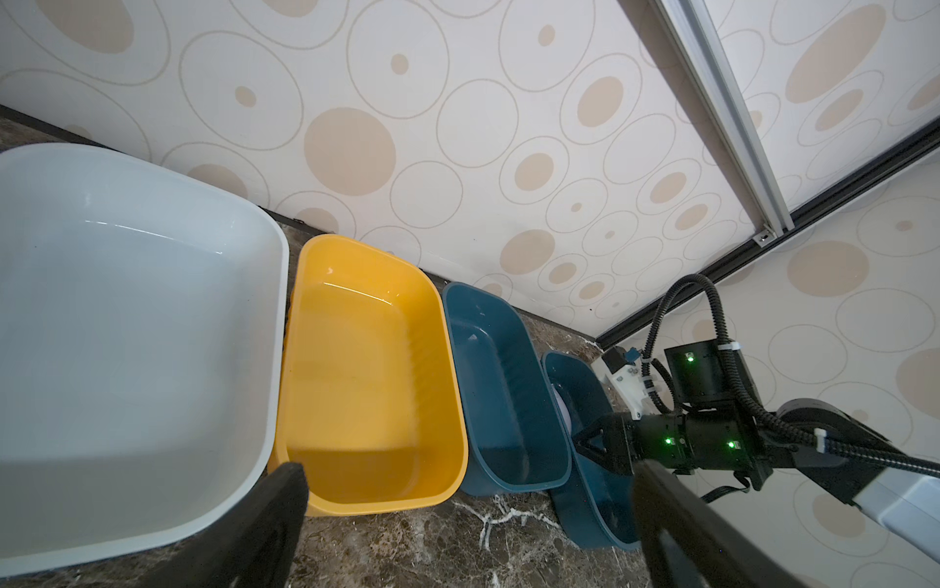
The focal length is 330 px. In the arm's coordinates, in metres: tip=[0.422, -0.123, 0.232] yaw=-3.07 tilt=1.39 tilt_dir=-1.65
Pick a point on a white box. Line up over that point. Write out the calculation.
White box: pixel (126, 306)
Where the gripper would land: below the picture
Offset right in the picture ≈ -0.157 m
Offset up in the picture ≈ 0.147 m
Picture right, in the arm's axes = (cos(yaw), sin(yaw)) = (cos(-3.07), sin(-3.07)) = (-0.997, -0.072)
Picture up, in the arm's axes = (-sin(yaw), cos(yaw)) = (0.072, -0.997)
Move = offset right * picture right + offset up * picture up = -0.157 * (-0.997, -0.072) + 0.147 * (0.072, -0.997) = (0.167, -0.135) m
Target = tip + move = (0.422, -0.123) + (0.167, -0.135) = (0.589, -0.258) m
Distance to move = sqrt(0.167^2 + (-0.135)^2) = 0.215 m
Lined up before moving (within 0.02 m)? 0.215 >= 0.02, so no
